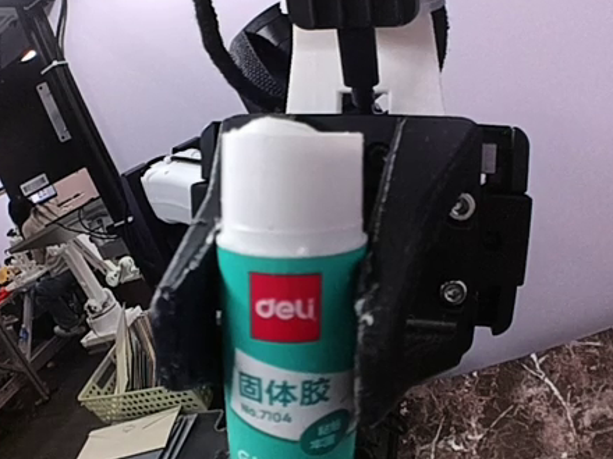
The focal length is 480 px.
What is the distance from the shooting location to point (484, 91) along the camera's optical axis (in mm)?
523

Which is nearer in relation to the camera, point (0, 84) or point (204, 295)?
point (204, 295)

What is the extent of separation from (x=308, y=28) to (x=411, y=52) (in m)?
0.035

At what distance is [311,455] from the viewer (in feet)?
0.225

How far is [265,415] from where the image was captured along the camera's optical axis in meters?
0.067

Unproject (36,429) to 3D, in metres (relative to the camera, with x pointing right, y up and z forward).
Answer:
(-1.692, -1.271, 2.504)

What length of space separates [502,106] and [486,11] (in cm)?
11.4

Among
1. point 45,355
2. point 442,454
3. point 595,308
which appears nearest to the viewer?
point 442,454

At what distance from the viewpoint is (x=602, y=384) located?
47.3 cm

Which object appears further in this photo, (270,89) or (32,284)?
(32,284)

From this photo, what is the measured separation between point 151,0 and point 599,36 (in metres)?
0.565

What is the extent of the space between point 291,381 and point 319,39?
11.3cm

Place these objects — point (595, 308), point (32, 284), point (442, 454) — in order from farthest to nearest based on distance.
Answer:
point (32, 284) > point (595, 308) > point (442, 454)

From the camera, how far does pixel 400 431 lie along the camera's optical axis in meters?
0.564

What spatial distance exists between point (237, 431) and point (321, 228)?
36mm

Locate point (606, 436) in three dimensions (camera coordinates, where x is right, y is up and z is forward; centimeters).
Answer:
(32.1, -21.9, 40.7)

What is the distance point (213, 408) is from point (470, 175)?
760 mm

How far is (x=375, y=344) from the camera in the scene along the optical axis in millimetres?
59

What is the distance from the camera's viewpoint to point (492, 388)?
56.3 centimetres

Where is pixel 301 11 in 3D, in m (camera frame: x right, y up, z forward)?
(-0.001, 0.059, 0.120)

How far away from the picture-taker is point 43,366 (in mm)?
3274

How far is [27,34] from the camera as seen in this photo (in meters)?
0.570

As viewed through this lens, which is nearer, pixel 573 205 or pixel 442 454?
pixel 442 454
